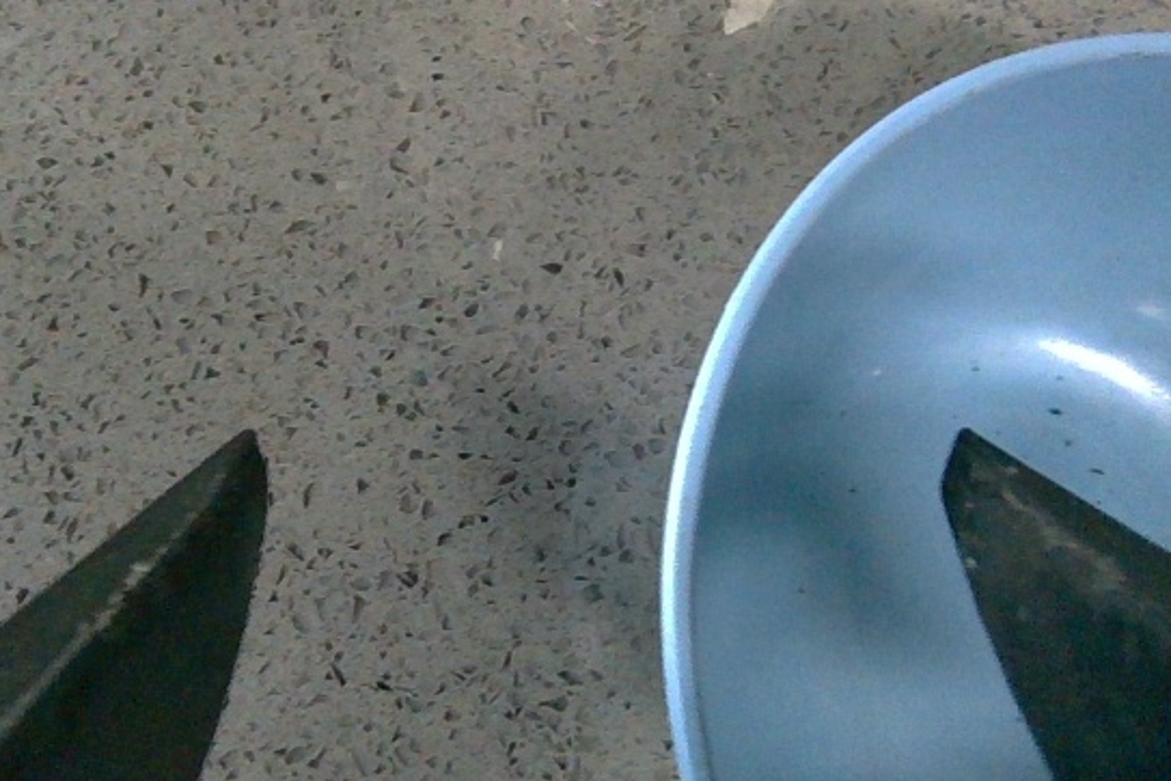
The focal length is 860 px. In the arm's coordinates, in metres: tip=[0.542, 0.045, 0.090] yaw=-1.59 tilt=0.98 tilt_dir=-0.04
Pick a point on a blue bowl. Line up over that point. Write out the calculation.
Blue bowl: pixel (986, 268)
Going straight down, the gripper lands at: (558, 522)
Offset right in the picture ≈ 0.067 m
Offset up in the picture ≈ 0.037 m
Picture right, in the arm's axes = (cos(yaw), sin(yaw)) = (cos(-1.59), sin(-1.59)) = (-0.019, -1.000)
Picture up, in the arm's axes = (-sin(yaw), cos(yaw)) = (1.000, -0.019)
Move = offset right × picture right + offset up × picture up = 0.067 × (-0.019, -1.000) + 0.037 × (1.000, -0.019) = (0.036, -0.068) m
Target = tip + move = (0.542, 0.045) + (0.036, -0.068) = (0.578, -0.023) m
Length of the move = √(0.036² + (-0.068)²) = 0.077 m
Lined up before moving (within 0.02 m)? 0.077 ≥ 0.02, so no
